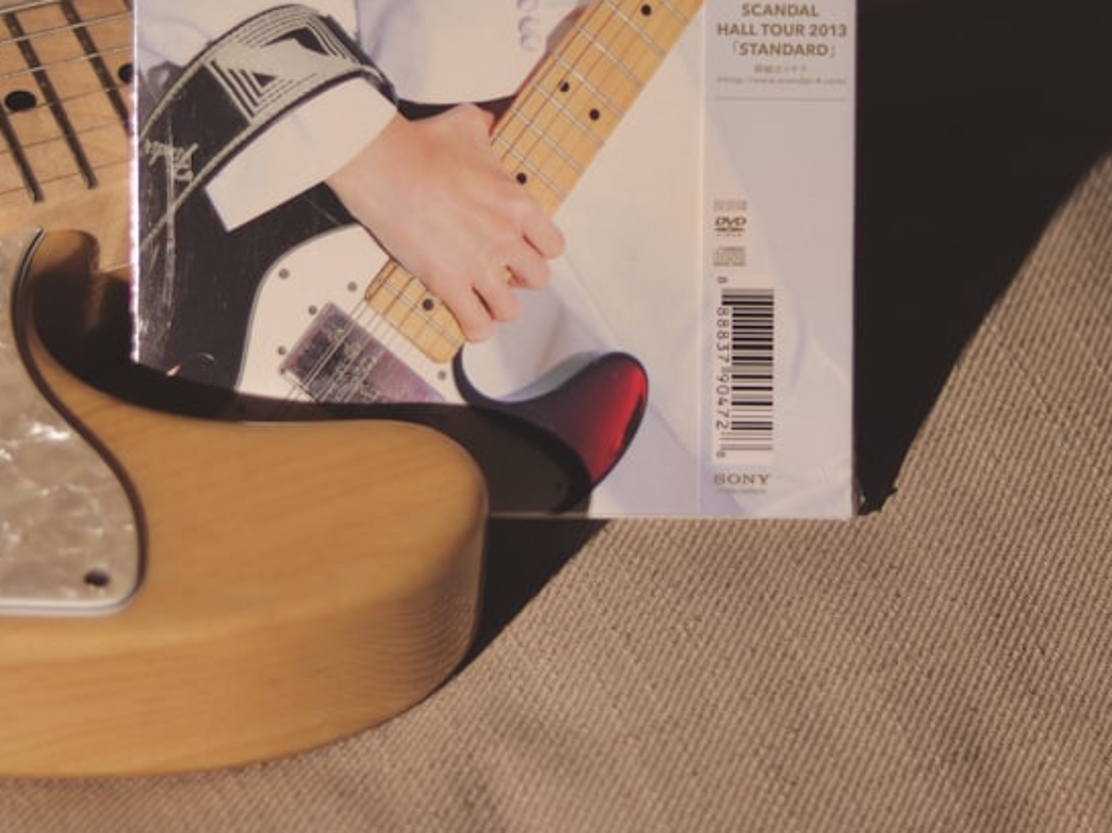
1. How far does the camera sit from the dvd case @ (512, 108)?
39.7 cm
